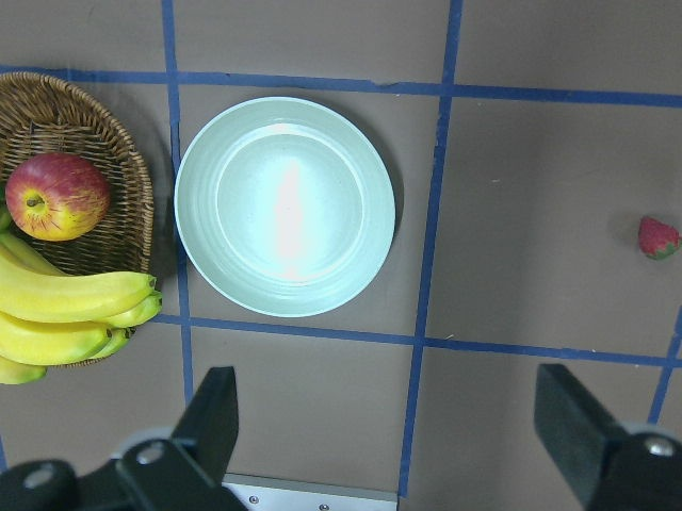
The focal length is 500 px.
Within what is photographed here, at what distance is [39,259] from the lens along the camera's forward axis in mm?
457

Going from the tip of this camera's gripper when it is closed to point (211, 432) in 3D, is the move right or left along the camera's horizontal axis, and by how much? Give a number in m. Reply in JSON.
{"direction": "left", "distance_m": 0.044}

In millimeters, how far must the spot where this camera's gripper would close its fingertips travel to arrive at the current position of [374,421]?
391

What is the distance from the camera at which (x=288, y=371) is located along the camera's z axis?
516mm

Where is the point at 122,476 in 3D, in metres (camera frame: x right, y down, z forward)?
(-0.043, 0.042, 0.093)

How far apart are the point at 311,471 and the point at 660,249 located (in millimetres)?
412

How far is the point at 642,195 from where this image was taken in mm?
429

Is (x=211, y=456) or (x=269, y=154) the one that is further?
(x=269, y=154)

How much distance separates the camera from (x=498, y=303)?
0.472m

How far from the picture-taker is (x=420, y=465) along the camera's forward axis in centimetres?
53.8

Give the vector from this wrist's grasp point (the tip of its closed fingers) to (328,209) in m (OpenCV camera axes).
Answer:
(-0.030, -0.079, 0.291)

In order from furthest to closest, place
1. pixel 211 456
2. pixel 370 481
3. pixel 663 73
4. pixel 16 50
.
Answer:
pixel 370 481
pixel 16 50
pixel 663 73
pixel 211 456

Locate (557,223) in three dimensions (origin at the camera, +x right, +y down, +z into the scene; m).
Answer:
(0.185, -0.027, 0.443)

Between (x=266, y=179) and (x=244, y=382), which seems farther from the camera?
(x=244, y=382)

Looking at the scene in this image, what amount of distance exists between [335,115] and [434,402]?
30.3 cm

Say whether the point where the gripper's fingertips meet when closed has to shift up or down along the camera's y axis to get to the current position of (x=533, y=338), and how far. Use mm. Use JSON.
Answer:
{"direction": "down", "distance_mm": 42}

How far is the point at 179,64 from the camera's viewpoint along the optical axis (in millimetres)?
431

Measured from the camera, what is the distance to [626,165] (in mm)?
422

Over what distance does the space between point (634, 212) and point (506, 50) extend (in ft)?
0.588

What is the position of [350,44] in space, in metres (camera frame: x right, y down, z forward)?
(0.001, -0.174, 0.413)

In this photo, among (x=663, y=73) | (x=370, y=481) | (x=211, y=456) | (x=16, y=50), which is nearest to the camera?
(x=211, y=456)

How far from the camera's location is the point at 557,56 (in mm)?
401

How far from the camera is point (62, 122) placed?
0.455 meters

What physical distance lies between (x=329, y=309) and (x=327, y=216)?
86 mm

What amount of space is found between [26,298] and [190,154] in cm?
17.9

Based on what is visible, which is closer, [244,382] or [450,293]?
[450,293]

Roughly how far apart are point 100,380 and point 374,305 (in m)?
0.314
